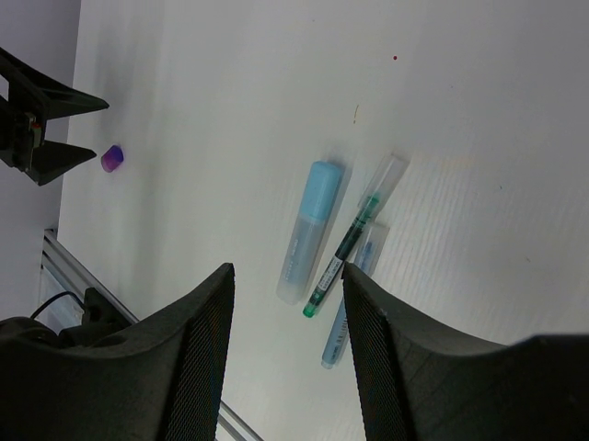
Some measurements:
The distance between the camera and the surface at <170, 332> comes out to 8.0 centimetres.
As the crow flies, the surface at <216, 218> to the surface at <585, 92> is 29.7 centimetres.
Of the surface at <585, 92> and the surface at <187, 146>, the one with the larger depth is the surface at <187, 146>.
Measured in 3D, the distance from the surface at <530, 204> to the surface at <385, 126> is 10.3 centimetres.
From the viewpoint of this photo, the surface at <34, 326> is 40.0 centimetres away.
